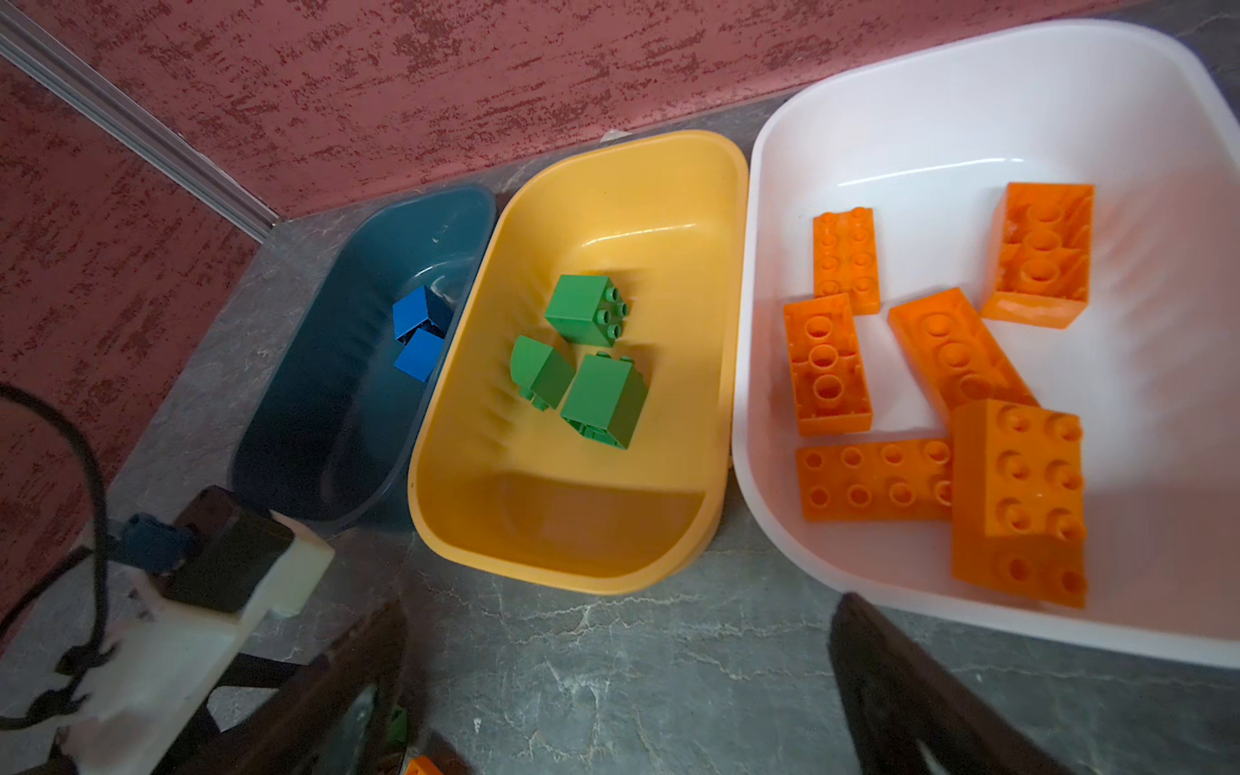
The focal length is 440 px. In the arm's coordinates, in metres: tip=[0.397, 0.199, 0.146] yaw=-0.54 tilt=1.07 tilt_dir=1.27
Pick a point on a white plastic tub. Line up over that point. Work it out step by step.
White plastic tub: pixel (940, 101)
Going straight down, the gripper lands at: (724, 645)
Gap right in the image ≈ 0.155 m
Gap up in the image ≈ 0.228 m
Image right, in the arm's axes = (cos(yaw), sin(yaw)) = (cos(-0.54), sin(-0.54)) = (0.858, -0.514)
Image up, in the arm's axes = (-sin(yaw), cos(yaw)) = (0.514, 0.858)
Move = gap right · image right + gap up · image up = 0.155 · (0.858, -0.514) + 0.228 · (0.514, 0.858) = (0.250, 0.116) m
Target = tip + move = (0.397, 0.199) + (0.250, 0.116) = (0.647, 0.315) m
Distance to move = √(0.250² + 0.116²) = 0.276 m
Lined up to begin with (within 0.02 m)? 0.276 ≥ 0.02, so no
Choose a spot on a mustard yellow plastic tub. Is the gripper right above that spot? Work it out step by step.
Mustard yellow plastic tub: pixel (570, 577)
Going straight down, the gripper lands at: (724, 645)
Gap right in the image ≈ -0.045 m
Gap up in the image ≈ 0.021 m
Image right, in the arm's axes = (cos(yaw), sin(yaw)) = (cos(-0.54), sin(-0.54)) = (0.858, -0.514)
Image up, in the arm's axes = (-sin(yaw), cos(yaw)) = (0.514, 0.858)
Move = gap right · image right + gap up · image up = -0.045 · (0.858, -0.514) + 0.021 · (0.514, 0.858) = (-0.028, 0.041) m
Target = tip + move = (0.397, 0.199) + (-0.028, 0.041) = (0.369, 0.240) m
Distance to move = √((-0.028)² + 0.041²) = 0.050 m
Lined up (within 0.02 m)? 0.050 ≥ 0.02, so no
